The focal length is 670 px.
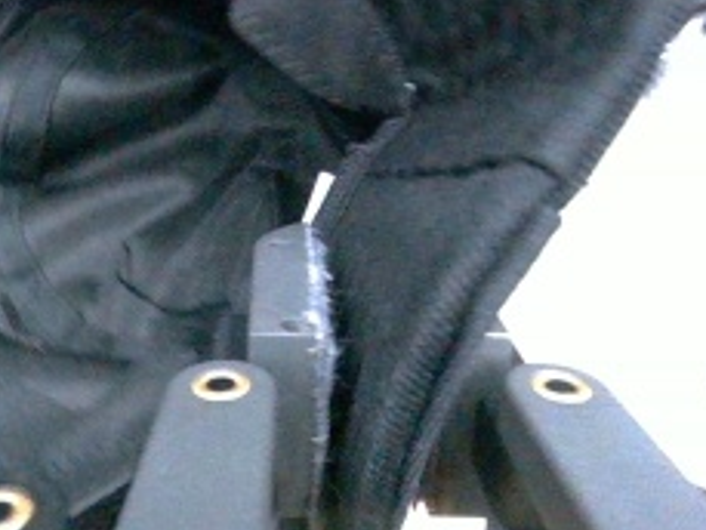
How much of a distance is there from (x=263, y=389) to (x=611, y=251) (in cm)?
22.1

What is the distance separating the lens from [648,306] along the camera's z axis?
0.822ft

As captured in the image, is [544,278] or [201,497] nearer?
[201,497]

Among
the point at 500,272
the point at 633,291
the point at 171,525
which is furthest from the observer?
the point at 633,291

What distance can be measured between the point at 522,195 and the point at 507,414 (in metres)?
0.02

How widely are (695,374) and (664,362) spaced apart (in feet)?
0.03

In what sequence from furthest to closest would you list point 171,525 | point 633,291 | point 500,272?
point 633,291 > point 500,272 > point 171,525

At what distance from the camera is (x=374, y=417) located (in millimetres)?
78

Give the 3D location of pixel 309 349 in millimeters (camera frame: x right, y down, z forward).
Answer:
(-5, 10, 79)

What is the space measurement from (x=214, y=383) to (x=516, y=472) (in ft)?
0.11

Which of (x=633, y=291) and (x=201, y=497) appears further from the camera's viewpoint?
(x=633, y=291)

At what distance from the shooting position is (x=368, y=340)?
0.09 m

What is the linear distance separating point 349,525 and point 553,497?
0.090 ft

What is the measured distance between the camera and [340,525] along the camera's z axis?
81 mm

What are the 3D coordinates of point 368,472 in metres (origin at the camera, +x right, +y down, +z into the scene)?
(0.001, 0.024, 0.078)

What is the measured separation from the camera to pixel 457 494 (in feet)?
0.27

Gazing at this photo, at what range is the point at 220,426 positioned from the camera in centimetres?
6.5

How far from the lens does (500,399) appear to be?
0.07 metres

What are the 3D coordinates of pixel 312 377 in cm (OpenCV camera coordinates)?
(-0.5, 1.3, 7.9)

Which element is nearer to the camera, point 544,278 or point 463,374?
point 463,374

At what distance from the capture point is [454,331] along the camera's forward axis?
0.07 m

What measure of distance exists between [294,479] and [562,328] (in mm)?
184

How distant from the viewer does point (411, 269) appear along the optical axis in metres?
0.08
